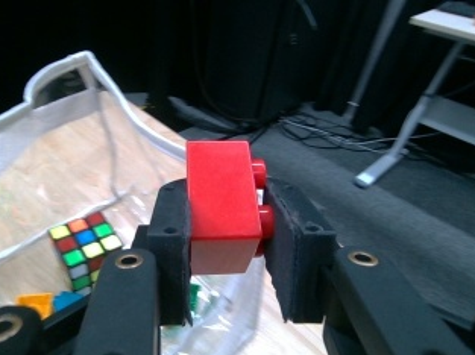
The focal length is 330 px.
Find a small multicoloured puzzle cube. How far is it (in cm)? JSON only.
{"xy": [85, 238], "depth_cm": 32.3}
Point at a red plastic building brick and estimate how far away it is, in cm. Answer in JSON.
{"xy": [225, 176], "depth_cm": 9.9}
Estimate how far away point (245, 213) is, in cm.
9.3
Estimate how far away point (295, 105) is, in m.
2.00
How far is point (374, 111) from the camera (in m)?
1.89
